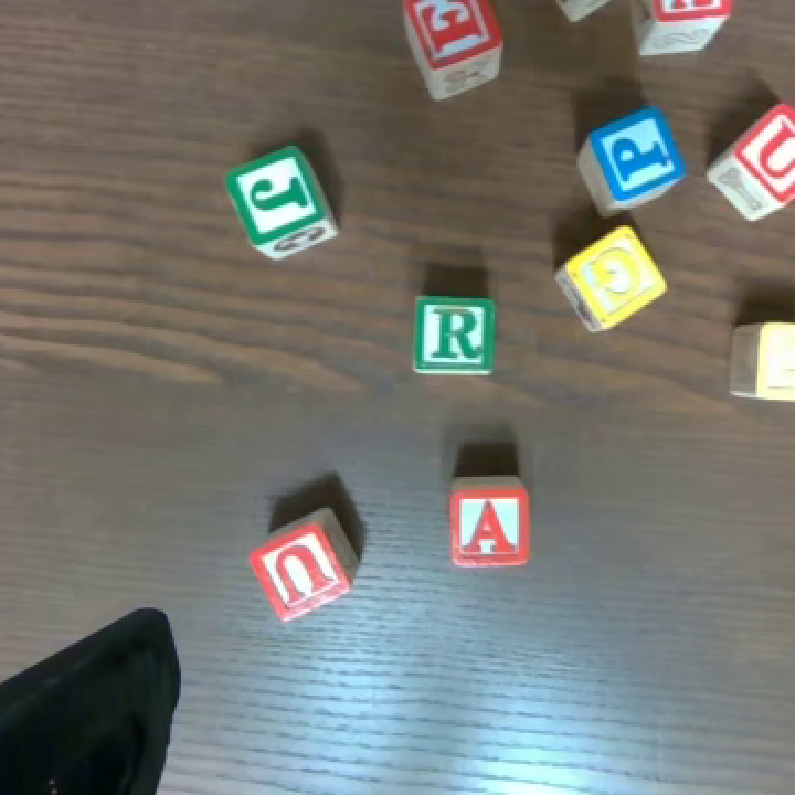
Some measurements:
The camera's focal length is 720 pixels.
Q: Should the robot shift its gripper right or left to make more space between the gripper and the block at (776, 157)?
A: Left
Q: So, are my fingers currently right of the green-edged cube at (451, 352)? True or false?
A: True
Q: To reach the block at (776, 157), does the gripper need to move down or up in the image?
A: Up
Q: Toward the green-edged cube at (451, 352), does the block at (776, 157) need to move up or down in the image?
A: Down
